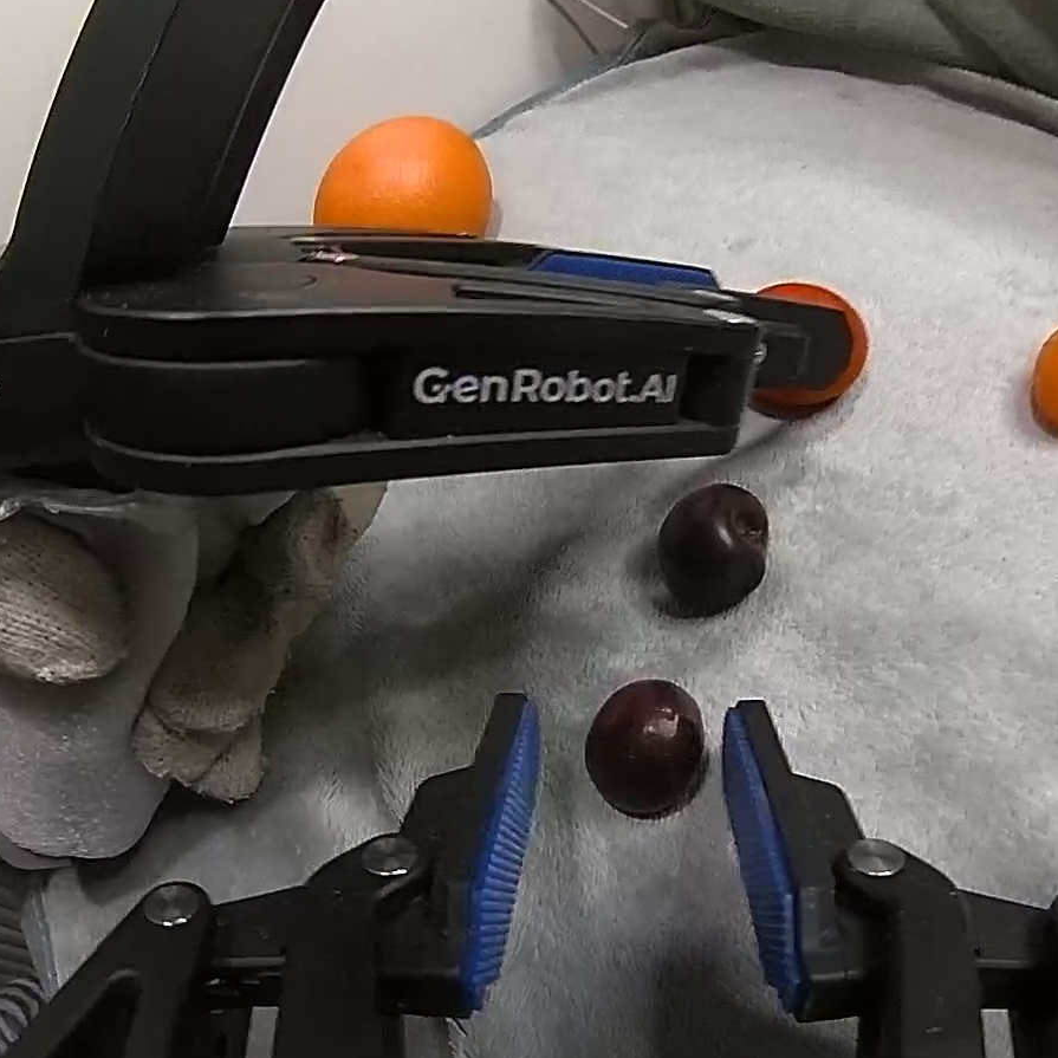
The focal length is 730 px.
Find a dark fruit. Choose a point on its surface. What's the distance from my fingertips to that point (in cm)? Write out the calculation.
Where the fingertips would meet: at (628, 736), depth ≈ 12.9 cm
Dark fruit: at (647, 735), depth ≈ 12.0 cm
Forward = object depth - fingertip depth = 12.0 - 12.9 = -0.9 cm
Right of the fingertips ≈ 0.3 cm
Down from the fingertips ≈ -0.3 cm
Total distance = sqrt(forward^2 + right^2 + down^2) = sqrt((-0.9)^2 + 0.3^2 + (-0.3)^2) = 1.0 cm
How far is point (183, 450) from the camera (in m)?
0.061
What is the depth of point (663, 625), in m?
0.150
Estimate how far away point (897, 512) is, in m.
0.150
